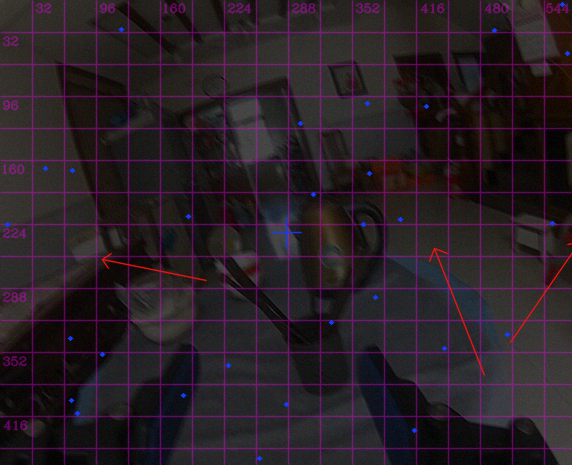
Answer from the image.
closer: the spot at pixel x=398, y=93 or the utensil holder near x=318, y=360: the utensil holder near x=318, y=360
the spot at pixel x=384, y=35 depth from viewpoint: 4.28 m
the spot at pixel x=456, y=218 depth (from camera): 2.57 m
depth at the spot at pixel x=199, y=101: 4.48 m
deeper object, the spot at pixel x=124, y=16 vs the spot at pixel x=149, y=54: the spot at pixel x=149, y=54
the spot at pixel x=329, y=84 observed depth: 4.52 m
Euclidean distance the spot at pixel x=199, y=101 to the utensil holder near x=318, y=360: 4.87 m
